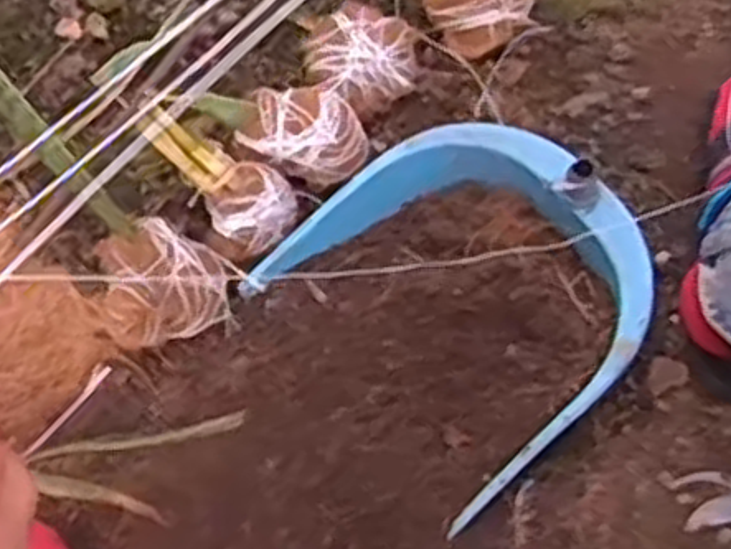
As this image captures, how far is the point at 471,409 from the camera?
775mm

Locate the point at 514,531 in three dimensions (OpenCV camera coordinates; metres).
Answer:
(0.101, 0.175, 0.749)

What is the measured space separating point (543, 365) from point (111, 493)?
1.025 feet

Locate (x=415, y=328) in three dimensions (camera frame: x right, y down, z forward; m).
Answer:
(0.036, 0.039, 0.799)

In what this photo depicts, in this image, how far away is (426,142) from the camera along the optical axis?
0.803 meters

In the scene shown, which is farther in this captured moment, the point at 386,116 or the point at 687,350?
the point at 386,116

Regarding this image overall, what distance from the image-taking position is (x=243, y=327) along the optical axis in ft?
2.728

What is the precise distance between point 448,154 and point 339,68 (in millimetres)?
135

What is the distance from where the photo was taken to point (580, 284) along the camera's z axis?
30.50 inches

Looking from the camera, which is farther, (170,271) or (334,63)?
(334,63)

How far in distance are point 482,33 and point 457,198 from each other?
0.164 metres

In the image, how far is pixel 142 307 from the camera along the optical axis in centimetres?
76.9

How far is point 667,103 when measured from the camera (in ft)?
3.006

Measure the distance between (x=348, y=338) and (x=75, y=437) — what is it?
20.7 centimetres

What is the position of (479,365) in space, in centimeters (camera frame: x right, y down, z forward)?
(8.1, 6.4, 78.2)

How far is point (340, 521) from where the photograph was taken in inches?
30.19

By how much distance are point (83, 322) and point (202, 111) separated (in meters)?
0.390

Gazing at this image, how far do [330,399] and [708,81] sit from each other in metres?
0.420

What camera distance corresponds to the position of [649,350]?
81.0 centimetres

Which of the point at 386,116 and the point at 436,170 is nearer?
the point at 436,170

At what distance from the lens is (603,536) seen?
2.435ft
